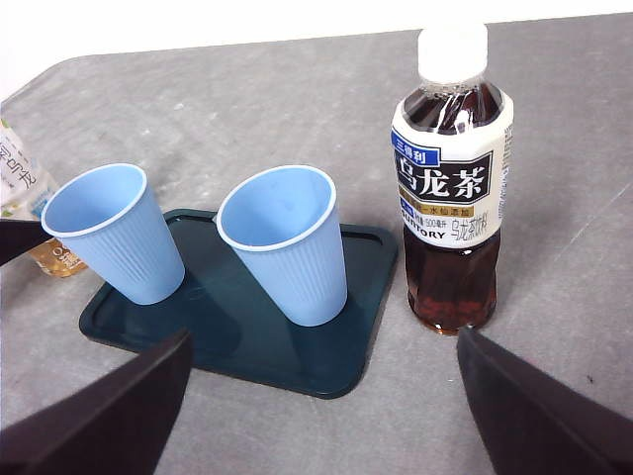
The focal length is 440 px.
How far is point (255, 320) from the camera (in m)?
0.362
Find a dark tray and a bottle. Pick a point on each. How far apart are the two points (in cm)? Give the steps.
Dark tray: at (244, 340), depth ≈ 35.1 cm
Bottle: at (451, 128), depth ≈ 20.6 cm
Difference in the image plane ≈ 17.9 cm
Depth difference = 35.1 − 20.6 = 14.5 cm
Distance = √(difference in the image plane² + depth difference²) = √(17.9² + 14.5²) = 23.0 cm
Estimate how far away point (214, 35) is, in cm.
75.9
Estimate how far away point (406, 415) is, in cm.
29.1
